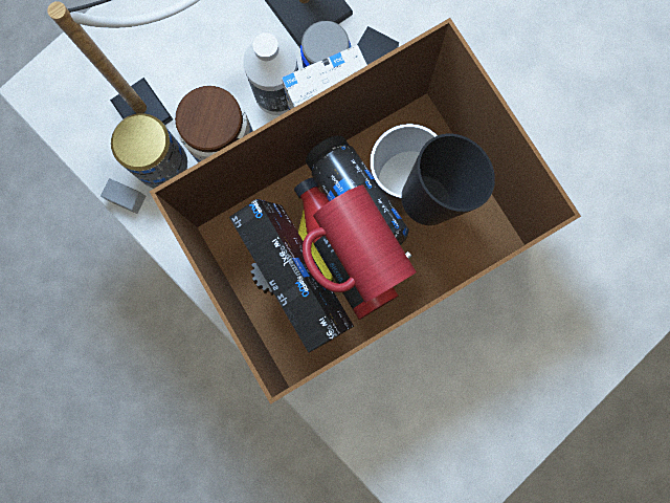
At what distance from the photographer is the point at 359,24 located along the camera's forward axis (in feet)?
3.330

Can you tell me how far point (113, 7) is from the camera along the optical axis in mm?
1025

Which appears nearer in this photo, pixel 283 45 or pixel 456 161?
pixel 456 161

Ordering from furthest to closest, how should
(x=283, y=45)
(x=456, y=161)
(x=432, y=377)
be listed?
(x=432, y=377) > (x=283, y=45) > (x=456, y=161)

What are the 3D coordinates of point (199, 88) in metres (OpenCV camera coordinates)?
(-0.164, -0.197, 0.860)

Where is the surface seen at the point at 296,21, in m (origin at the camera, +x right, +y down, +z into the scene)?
(-0.054, -0.324, 1.001)

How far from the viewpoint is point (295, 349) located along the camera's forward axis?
0.950m

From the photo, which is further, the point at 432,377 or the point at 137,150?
the point at 432,377

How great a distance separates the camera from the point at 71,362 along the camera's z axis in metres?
1.854

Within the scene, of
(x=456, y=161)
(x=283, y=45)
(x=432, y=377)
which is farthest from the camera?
(x=432, y=377)

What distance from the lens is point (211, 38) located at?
3.333ft

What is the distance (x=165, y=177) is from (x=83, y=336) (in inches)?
42.22

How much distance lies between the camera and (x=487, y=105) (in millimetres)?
810

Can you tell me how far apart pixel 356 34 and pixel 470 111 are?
240mm

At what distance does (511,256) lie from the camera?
2.441 feet

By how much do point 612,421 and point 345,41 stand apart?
1352 mm

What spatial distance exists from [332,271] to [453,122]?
10.51 inches

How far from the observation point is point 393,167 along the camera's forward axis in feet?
3.129

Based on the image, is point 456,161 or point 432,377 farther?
point 432,377

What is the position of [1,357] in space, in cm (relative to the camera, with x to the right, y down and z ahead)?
(-87.4, 27.8, 185.9)

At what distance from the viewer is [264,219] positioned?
2.523 feet

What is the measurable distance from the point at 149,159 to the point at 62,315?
1.142 metres

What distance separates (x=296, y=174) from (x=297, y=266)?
0.829ft
